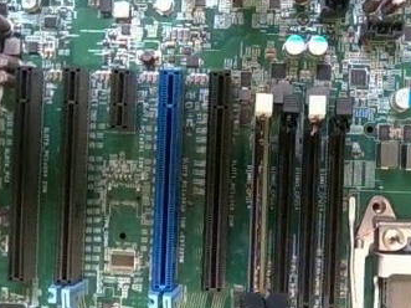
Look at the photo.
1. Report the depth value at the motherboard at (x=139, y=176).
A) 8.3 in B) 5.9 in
A
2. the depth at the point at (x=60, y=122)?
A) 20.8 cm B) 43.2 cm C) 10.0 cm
A
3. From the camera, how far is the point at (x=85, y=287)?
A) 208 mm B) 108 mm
A
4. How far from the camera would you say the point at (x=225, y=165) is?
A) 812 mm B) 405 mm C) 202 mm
C
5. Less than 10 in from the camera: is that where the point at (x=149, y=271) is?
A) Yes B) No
A
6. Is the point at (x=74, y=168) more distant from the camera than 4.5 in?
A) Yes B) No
A
